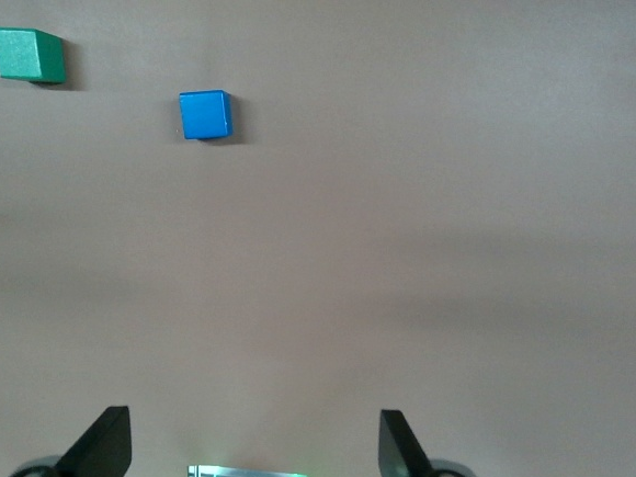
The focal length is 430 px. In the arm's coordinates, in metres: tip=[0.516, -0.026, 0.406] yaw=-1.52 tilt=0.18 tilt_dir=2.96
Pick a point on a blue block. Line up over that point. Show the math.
Blue block: at (205, 110)
Where the gripper would land: (289, 219)
Gap right in the image ≈ -0.090 m
Gap up in the image ≈ 0.134 m
Image right, in the arm's axes = (cos(yaw), sin(yaw)) = (cos(-1.52), sin(-1.52)) = (0.051, -0.999)
Image up, in the arm's axes = (-sin(yaw), cos(yaw)) = (0.999, 0.051)
Move = gap right × image right + gap up × image up = -0.090 × (0.051, -0.999) + 0.134 × (0.999, 0.051) = (0.129, 0.097) m
Target = tip + move = (0.516, -0.026) + (0.129, 0.097) = (0.645, 0.071) m
Distance to move = √(0.129² + 0.097²) = 0.161 m
Lined up before moving (within 0.02 m)? 0.161 ≥ 0.02, so no
